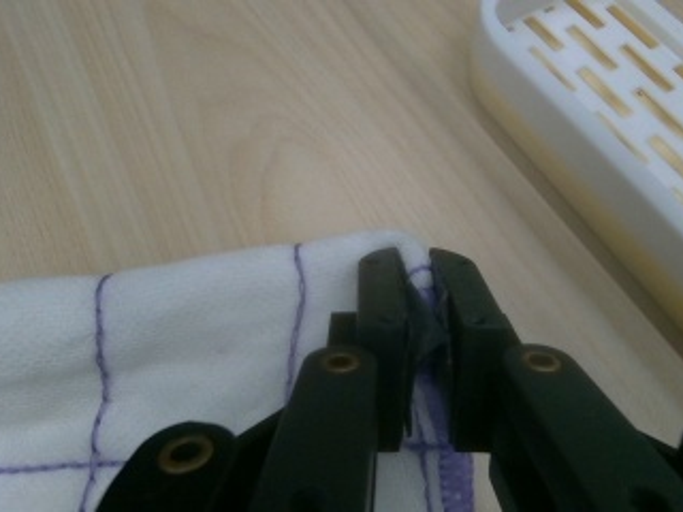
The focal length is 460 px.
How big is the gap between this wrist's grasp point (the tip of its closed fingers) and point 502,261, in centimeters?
4.0

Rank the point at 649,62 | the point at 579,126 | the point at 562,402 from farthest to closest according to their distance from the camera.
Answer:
1. the point at 649,62
2. the point at 579,126
3. the point at 562,402

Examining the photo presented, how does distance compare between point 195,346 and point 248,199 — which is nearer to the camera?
point 195,346

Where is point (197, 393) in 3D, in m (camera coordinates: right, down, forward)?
(-0.030, 0.028, 0.097)

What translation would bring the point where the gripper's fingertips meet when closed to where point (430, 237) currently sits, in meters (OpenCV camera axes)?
(0.012, -0.014, 0.028)

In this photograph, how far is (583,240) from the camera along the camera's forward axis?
0.442 feet

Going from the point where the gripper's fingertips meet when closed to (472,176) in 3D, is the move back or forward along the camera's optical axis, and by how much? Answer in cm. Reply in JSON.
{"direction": "forward", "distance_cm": 3.4}

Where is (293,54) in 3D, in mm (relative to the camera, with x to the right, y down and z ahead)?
(-17, -73, 169)

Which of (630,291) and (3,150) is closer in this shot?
(630,291)

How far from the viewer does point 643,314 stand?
0.411ft

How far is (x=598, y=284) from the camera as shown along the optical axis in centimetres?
13.0

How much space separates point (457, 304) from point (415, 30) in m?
0.130

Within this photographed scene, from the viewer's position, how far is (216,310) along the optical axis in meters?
0.099

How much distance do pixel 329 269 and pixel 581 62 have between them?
0.368 feet

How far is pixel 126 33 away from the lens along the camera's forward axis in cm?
17.8

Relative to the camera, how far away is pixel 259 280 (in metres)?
0.100

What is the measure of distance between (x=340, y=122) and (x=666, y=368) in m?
0.122

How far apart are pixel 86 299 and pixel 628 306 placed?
137 mm

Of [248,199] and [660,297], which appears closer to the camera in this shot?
[660,297]

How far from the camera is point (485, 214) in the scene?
14.0 cm

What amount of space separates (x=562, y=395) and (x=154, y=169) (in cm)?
14.0

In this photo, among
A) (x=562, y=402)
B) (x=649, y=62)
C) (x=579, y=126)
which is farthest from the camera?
(x=649, y=62)

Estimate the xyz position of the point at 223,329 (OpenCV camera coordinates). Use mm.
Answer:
(-25, 16, 99)

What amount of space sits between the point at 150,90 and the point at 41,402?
112 mm

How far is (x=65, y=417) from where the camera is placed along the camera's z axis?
3.90 inches

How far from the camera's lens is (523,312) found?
128 millimetres

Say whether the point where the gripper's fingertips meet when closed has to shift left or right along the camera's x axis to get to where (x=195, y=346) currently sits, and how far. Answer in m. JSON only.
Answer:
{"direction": "left", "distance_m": 0.046}
